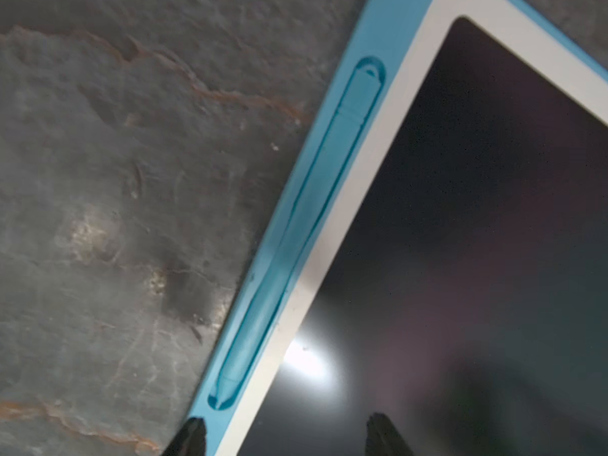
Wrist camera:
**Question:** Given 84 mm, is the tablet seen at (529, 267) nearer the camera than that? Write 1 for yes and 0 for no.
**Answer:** 0

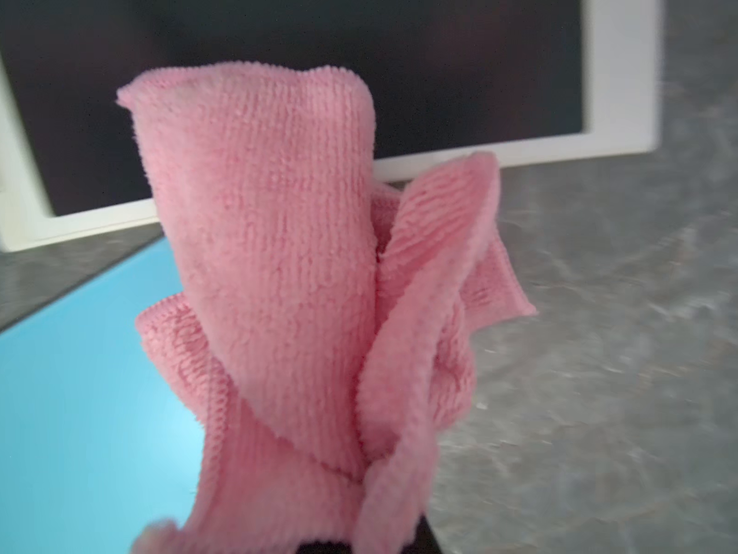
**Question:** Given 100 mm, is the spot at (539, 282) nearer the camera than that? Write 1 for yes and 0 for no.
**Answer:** 0

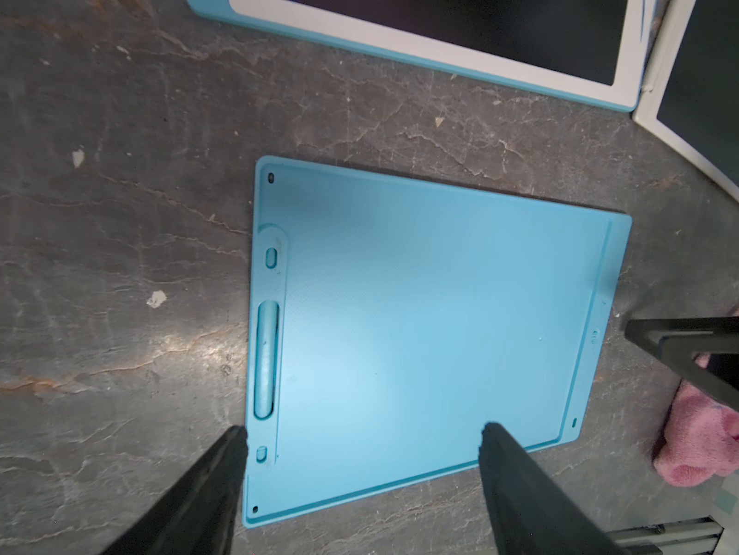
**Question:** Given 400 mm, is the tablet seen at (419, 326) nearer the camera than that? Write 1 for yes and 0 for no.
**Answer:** 1

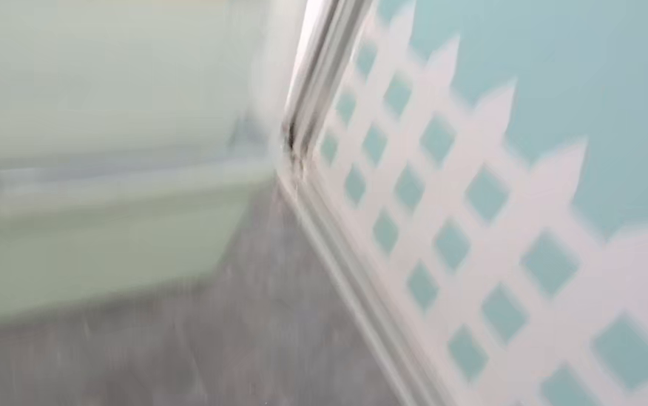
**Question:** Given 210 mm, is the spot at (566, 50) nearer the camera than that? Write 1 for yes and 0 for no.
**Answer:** 0

